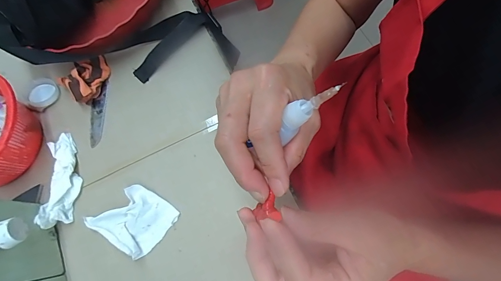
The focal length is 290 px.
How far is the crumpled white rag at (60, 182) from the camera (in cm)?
35.1
